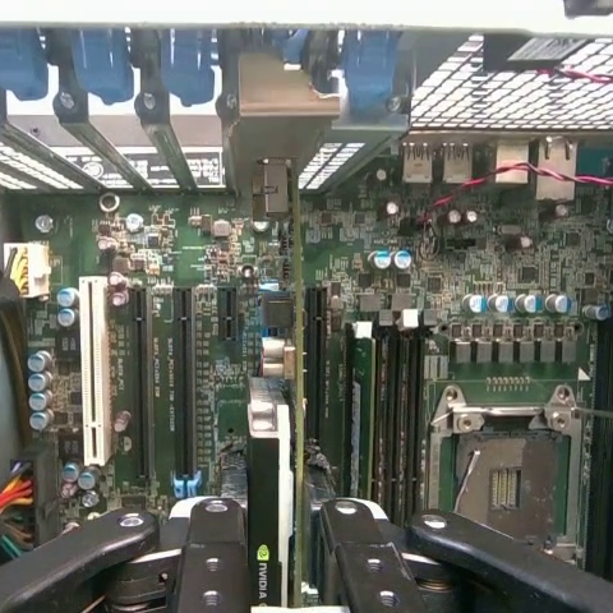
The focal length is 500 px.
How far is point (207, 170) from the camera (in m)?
0.199
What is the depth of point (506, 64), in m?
0.106
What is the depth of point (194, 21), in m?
0.084
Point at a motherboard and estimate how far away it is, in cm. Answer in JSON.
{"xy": [450, 316], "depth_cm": 24.0}
